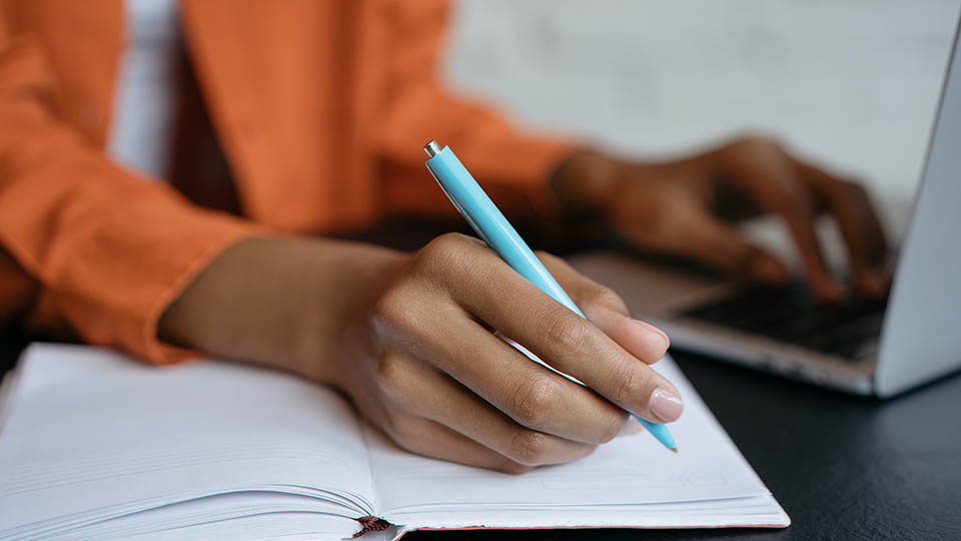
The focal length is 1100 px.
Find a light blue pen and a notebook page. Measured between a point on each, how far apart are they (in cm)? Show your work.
Light blue pen: pixel (508, 246), depth ≈ 38.6 cm
Notebook page: pixel (579, 478), depth ≈ 39.4 cm
Difference across the image ≈ 8.7 cm
Depth difference = 39.4 - 38.6 = 0.8 cm
Straight-line distance = sqrt(difference across the image^2 + depth difference^2) = sqrt(8.7^2 + 0.8^2) = 8.7 cm
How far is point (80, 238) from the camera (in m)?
0.514
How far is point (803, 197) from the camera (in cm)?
57.5
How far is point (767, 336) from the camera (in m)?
0.512
